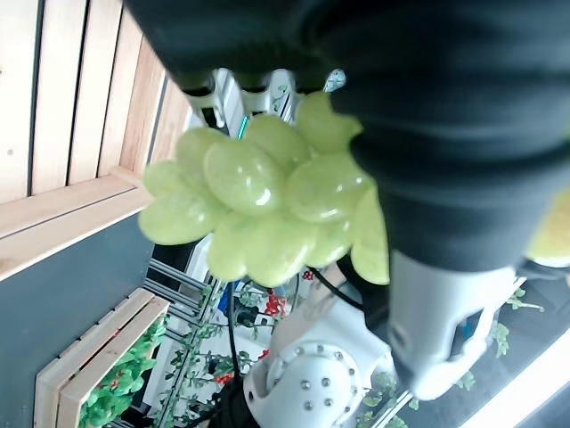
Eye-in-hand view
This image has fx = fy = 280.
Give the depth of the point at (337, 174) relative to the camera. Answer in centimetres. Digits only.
11.5
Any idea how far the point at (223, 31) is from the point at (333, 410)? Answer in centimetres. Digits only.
26.8
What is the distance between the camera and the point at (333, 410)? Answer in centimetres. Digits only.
23.7
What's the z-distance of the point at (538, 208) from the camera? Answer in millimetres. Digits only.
64
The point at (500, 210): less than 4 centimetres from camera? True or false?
False.
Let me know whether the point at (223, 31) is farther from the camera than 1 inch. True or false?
True.
